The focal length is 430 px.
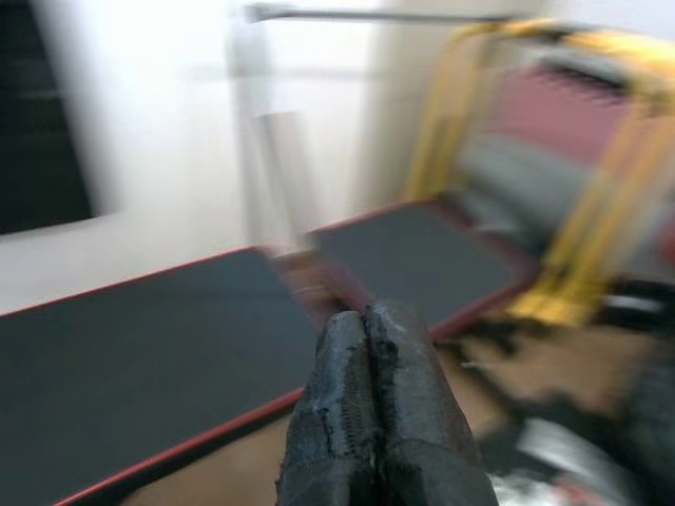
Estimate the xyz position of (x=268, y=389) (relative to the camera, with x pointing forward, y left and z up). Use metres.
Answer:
(0.444, 0.076, -0.144)

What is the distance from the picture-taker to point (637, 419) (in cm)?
90.5

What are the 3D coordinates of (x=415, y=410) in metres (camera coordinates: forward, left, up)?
(0.065, -0.011, -0.024)

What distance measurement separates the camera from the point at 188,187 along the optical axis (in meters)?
0.940

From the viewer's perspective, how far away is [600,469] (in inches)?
33.85

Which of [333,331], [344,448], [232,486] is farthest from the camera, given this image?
[232,486]

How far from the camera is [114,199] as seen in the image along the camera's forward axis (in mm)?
862

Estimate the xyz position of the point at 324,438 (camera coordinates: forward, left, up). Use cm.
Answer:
(6.2, 0.3, -2.7)

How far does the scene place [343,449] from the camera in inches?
2.38

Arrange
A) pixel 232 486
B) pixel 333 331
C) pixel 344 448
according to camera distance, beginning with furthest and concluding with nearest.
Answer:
pixel 232 486, pixel 333 331, pixel 344 448

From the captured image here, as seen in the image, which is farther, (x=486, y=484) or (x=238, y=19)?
(x=238, y=19)

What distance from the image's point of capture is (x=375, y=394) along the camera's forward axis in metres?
0.069

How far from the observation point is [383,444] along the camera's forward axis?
0.203 ft

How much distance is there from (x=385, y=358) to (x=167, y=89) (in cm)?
86.8

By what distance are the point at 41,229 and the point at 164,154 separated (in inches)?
10.67

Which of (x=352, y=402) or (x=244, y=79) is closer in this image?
(x=352, y=402)

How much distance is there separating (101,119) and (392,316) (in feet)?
2.823

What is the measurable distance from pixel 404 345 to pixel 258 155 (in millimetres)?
971

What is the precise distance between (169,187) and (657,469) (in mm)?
1137

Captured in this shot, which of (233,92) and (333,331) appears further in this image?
(233,92)

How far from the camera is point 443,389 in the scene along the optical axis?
0.071 m

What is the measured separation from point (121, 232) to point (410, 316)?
0.961 m

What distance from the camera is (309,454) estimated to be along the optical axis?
6.2cm
